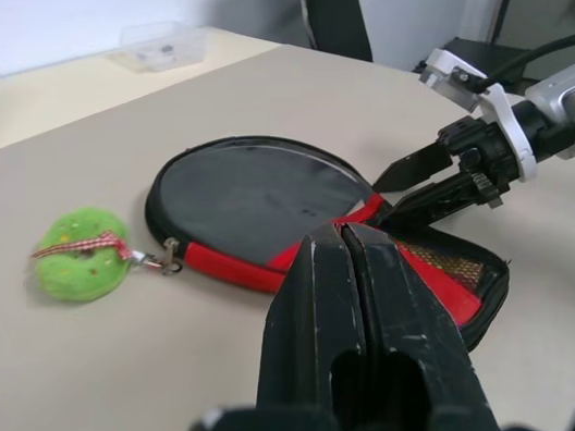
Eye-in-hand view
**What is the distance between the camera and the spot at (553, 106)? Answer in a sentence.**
I'd say 28.1 cm.

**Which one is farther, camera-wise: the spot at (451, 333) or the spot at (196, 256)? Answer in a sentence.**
The spot at (196, 256) is farther.

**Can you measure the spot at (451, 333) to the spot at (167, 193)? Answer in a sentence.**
I get 30.6 cm.

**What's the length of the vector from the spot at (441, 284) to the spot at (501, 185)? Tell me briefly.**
Straight line: 8.9 cm.

